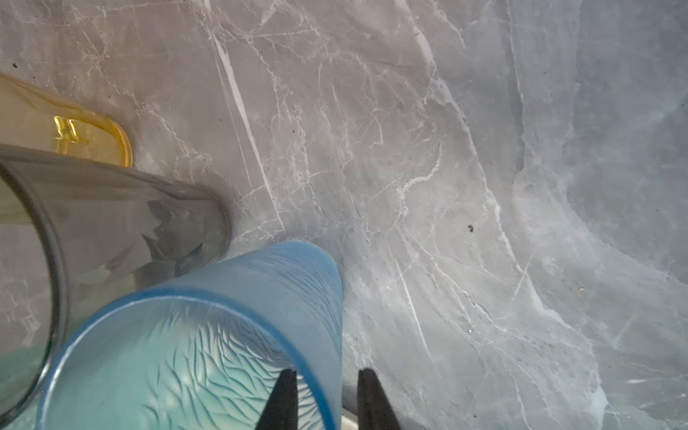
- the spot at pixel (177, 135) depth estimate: 22 cm
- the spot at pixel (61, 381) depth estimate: 8 cm
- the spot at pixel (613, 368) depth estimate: 21 cm
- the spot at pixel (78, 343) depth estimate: 8 cm
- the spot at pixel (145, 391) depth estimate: 12 cm
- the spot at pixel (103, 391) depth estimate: 10 cm
